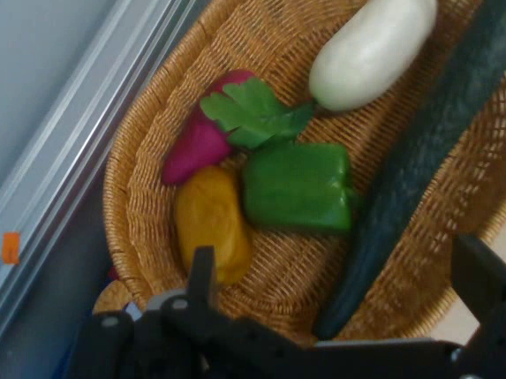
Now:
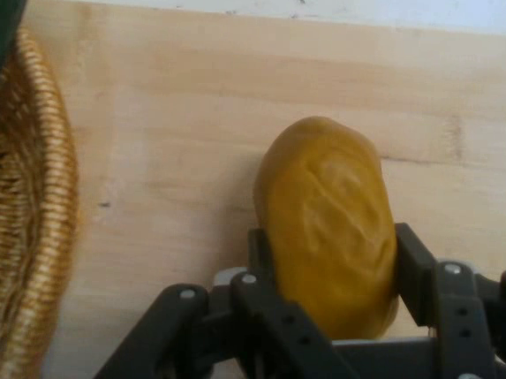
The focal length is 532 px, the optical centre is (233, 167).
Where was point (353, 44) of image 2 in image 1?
out of view
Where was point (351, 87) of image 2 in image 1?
out of view
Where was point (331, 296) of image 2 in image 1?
out of view
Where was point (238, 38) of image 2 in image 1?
out of view
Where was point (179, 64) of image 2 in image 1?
out of view
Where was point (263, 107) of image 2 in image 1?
out of view
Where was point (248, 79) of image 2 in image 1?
out of view
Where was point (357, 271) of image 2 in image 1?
out of view
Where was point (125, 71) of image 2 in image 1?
out of view
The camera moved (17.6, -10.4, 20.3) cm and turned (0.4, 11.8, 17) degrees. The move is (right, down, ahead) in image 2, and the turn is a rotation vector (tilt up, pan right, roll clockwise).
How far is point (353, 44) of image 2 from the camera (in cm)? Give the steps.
In image 1: out of view, so can't triangulate
Depth by eye ≈ 26.9 cm
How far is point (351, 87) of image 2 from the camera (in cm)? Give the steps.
In image 1: out of view, so can't triangulate
Depth by eye ≈ 26.1 cm
